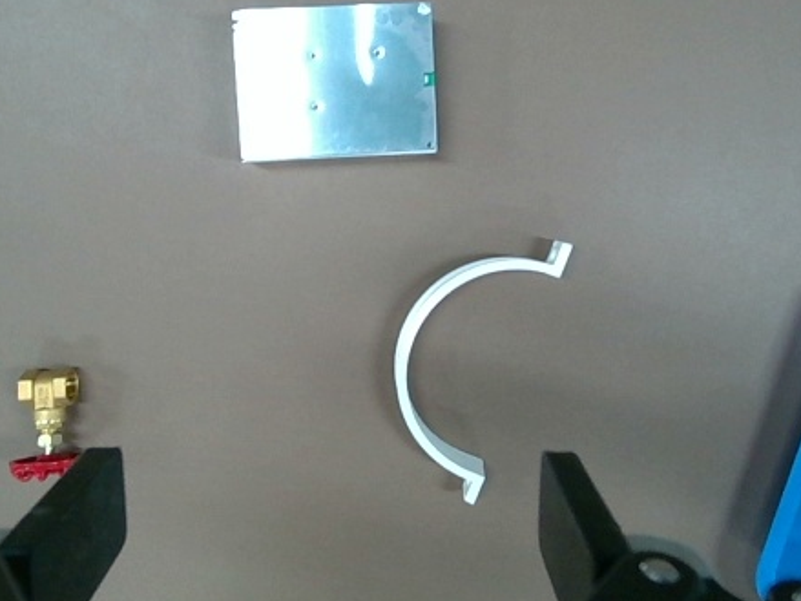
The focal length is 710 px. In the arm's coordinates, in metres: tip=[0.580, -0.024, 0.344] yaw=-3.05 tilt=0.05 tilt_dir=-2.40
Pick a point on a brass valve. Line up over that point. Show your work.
Brass valve: pixel (44, 417)
Spot straight below the gripper: (342, 280)
Error right in the image ≈ -0.209 m
Error up in the image ≈ -0.087 m
Image right, in the arm's axes = (cos(yaw), sin(yaw)) = (cos(-3.05), sin(-3.05)) = (-0.996, -0.091)
Image up, in the arm's axes = (-sin(yaw), cos(yaw)) = (0.091, -0.996)
Move = error right × image right + error up × image up = -0.209 × (-0.996, -0.091) + (-0.087) × (0.091, -0.996) = (0.200, 0.106) m
Target = tip + move = (0.580, -0.024) + (0.200, 0.106) = (0.780, 0.082) m
Distance to move = √(0.200² + 0.106²) = 0.226 m
Lined up before moving (within 0.02 m)? 0.226 ≥ 0.02, so no
